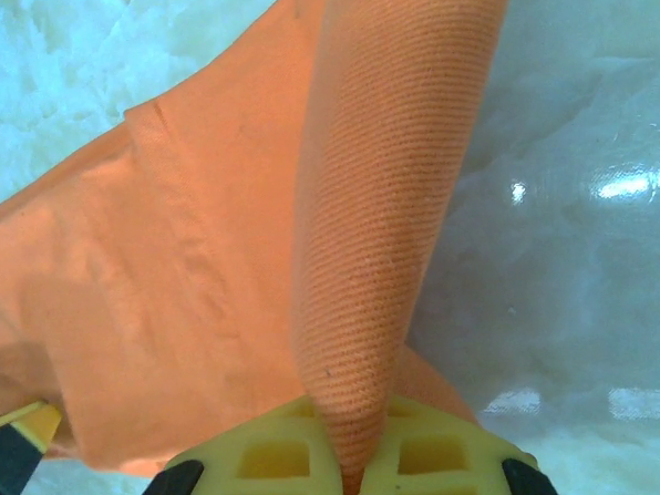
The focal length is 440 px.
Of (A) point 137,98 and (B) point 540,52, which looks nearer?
(B) point 540,52

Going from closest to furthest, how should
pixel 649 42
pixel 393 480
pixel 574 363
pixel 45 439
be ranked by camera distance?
pixel 393 480, pixel 649 42, pixel 574 363, pixel 45 439

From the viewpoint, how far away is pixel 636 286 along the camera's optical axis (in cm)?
19.8

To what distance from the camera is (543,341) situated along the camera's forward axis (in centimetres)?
22.0

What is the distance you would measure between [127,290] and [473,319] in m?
0.247

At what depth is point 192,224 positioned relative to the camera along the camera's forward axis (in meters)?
0.290

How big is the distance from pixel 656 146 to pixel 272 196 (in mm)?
193

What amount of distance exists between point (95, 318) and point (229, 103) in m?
0.209

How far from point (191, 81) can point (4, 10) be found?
0.206 m

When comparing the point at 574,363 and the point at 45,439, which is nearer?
the point at 574,363

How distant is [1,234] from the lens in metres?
0.364

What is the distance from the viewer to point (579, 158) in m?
0.200

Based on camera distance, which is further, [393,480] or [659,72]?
[659,72]

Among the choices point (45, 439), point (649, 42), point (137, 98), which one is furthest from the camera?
point (45, 439)

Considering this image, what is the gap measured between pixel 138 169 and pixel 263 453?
0.888ft

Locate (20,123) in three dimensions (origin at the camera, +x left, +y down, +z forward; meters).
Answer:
(0.260, -0.104, 0.368)

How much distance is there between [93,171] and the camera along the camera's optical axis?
315mm

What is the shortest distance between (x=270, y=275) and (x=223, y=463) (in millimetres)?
207

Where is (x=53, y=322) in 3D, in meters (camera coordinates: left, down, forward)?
(0.233, 0.064, 0.369)

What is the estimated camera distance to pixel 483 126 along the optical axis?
0.707 ft

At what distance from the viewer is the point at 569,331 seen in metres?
0.213

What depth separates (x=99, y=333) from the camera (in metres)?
0.351

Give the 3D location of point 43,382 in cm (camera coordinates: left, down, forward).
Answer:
(25.7, 12.2, 39.3)
